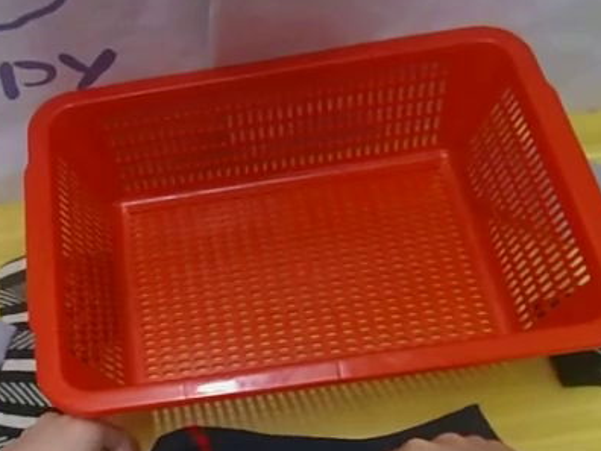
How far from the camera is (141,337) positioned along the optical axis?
1.807 ft

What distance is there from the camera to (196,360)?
54.1 centimetres

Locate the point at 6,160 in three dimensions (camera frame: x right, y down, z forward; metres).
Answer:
(-0.234, -0.058, 0.598)

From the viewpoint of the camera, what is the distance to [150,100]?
553mm

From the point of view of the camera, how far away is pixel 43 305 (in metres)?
0.449

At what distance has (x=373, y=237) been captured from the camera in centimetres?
60.9

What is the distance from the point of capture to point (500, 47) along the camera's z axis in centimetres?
56.0

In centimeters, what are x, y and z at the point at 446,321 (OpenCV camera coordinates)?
(10.5, 7.8, 56.3)

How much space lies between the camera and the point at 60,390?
0.416 meters

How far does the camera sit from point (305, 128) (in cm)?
61.4

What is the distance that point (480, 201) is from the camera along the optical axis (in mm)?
597

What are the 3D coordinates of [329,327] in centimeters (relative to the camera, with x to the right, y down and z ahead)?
(2.1, 8.3, 56.0)
